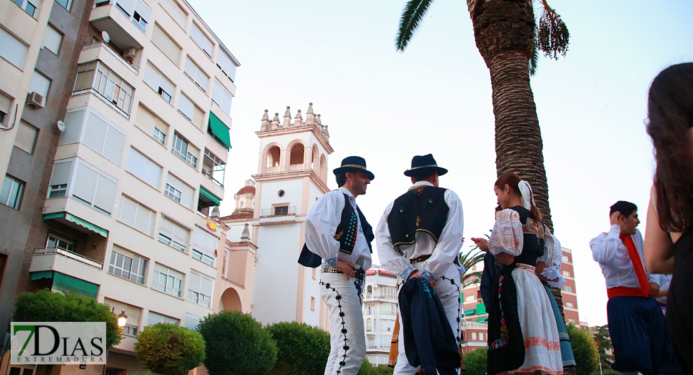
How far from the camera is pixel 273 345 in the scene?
100 ft

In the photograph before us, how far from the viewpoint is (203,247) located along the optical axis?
109 feet

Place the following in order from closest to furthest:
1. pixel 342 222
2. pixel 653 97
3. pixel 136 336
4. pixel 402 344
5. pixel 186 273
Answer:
pixel 653 97 → pixel 402 344 → pixel 342 222 → pixel 136 336 → pixel 186 273

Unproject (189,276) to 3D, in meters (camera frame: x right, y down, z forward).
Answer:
(-9.10, 5.16, 30.83)

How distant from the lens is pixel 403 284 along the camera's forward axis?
4.57 metres

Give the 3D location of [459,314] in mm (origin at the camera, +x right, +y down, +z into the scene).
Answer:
(984, 1104, 4645)

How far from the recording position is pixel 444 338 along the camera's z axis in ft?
13.5

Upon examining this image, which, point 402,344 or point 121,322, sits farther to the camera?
point 121,322

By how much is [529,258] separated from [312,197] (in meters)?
47.5

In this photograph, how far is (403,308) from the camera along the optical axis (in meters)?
4.45

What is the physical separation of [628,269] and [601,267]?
292mm

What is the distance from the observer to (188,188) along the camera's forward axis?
106 feet

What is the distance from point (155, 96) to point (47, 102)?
21.7 ft

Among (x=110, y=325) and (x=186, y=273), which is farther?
(x=186, y=273)

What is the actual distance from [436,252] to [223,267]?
41.2 meters

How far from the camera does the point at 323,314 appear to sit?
5097 centimetres

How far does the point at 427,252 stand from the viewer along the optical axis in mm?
4805

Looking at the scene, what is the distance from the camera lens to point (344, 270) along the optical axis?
505 cm

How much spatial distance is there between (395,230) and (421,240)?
27 centimetres

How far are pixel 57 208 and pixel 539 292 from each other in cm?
2300

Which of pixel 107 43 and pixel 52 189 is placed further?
pixel 107 43

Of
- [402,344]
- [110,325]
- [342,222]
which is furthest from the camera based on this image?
[110,325]

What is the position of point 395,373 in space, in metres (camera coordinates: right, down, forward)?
(0.41, 1.53, 4.39)
